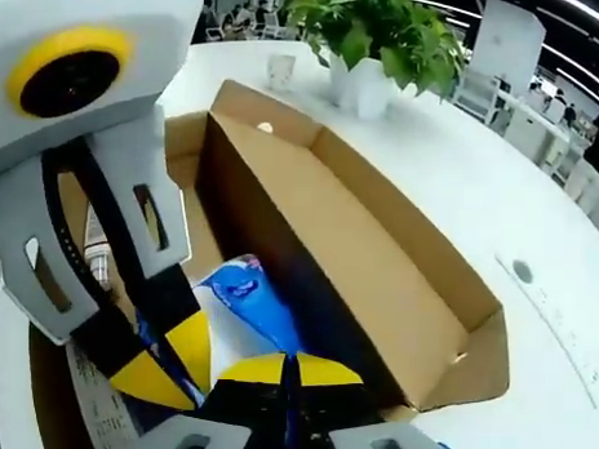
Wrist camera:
Prompt: Checking: how far is the spot at [141, 114] from my camera right now?
[a] 257 mm
[b] 116 mm
[c] 173 mm
[d] 78 mm
Response: [d]

Prompt: Work out how much farther the small cup at [285, 67] lies from the camera than the spot at [119, 112] does.
[a] 498 mm
[b] 1058 mm
Response: [a]

Prompt: How far away from the viewer does the spot at [191, 120] sit?
[a] 124 mm
[b] 32 mm
[c] 63 mm
[d] 243 mm
Response: [d]

Prompt: If you measured from the camera, would the spot at [497, 115] or the spot at [262, 250] be closer?
[a] the spot at [262, 250]
[b] the spot at [497, 115]
Response: [a]

Prompt: The spot at [458, 324] closer than the spot at [288, 329]?
[a] Yes
[b] No
Response: [b]

Prompt: How far off is the spot at [497, 115] from the small cup at [285, 67]?
[a] 837 mm
[b] 2952 mm
[c] 1572 mm
[d] 5544 mm
Response: [b]

